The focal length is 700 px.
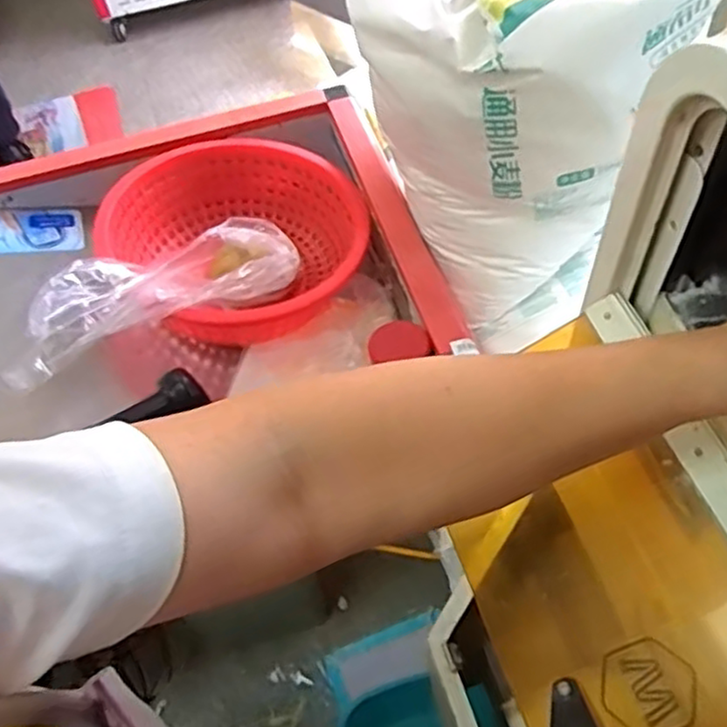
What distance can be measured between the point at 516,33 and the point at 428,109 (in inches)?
4.55

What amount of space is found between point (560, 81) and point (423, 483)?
0.411 metres

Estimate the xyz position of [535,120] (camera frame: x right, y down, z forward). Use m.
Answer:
(0.151, -0.214, 0.614)

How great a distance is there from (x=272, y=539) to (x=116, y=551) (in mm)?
67

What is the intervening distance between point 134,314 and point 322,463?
0.539 meters

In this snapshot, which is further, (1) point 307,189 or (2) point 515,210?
(1) point 307,189

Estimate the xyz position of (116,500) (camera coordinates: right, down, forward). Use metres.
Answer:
(-0.084, 0.046, 0.237)

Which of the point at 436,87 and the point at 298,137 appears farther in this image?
the point at 298,137

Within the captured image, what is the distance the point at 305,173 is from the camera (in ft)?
3.186

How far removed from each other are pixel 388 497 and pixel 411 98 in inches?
18.62

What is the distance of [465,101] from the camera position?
61.0 centimetres

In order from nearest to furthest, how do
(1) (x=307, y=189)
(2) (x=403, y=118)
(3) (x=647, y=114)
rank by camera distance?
(3) (x=647, y=114)
(2) (x=403, y=118)
(1) (x=307, y=189)

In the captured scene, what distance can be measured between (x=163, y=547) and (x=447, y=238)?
0.637 metres

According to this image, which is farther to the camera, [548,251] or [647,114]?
[548,251]

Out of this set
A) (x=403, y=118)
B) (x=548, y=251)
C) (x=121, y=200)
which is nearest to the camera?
(x=403, y=118)

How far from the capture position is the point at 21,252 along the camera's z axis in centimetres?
92.8

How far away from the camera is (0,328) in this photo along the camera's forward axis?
821mm

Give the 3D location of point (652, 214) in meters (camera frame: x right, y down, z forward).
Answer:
(0.154, -0.079, 0.371)

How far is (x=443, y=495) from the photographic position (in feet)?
0.956

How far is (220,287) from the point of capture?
0.787 metres

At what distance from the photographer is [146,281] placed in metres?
0.766

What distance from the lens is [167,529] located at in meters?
0.241

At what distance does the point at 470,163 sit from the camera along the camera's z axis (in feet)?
2.266
